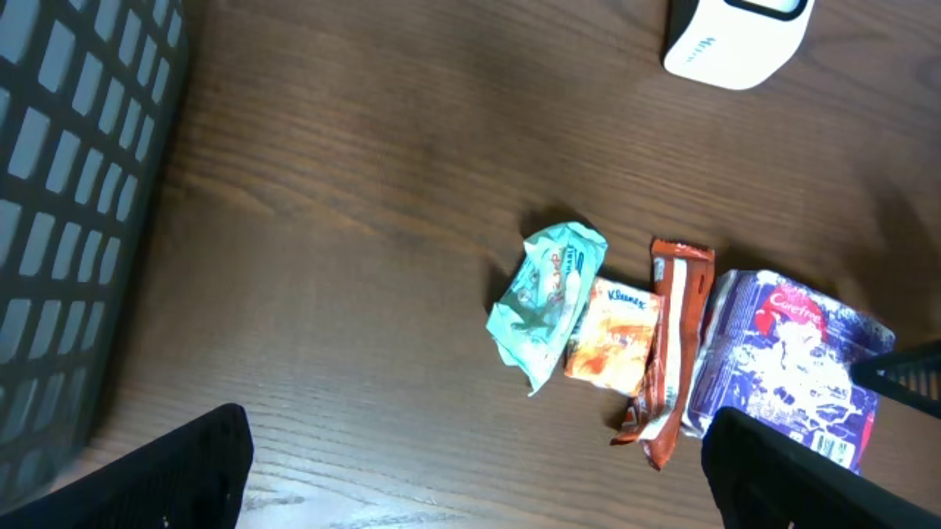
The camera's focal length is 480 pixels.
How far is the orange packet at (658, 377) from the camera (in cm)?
35.9
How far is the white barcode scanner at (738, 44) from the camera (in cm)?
33.7
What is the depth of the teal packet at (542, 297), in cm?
33.6
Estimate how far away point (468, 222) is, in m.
0.35
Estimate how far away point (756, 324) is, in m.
0.32
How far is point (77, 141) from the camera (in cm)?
21.6
